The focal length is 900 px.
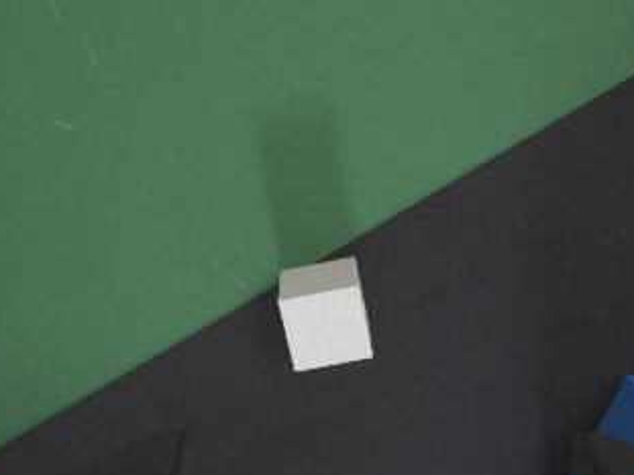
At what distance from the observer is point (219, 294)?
0.905ft

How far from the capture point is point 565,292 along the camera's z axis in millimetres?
275

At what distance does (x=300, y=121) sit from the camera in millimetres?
257

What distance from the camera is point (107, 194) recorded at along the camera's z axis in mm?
265

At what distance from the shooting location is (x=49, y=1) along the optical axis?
246 mm

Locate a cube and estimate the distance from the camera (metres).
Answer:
(325,314), 0.253 metres

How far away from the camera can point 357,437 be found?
292 mm

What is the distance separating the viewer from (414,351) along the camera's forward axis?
0.28 m

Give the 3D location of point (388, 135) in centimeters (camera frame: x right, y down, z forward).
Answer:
(2.1, -2.9, 25.9)

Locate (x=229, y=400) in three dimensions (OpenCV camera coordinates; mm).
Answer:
(-28, 52, 288)

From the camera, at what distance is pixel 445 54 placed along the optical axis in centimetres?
25.1
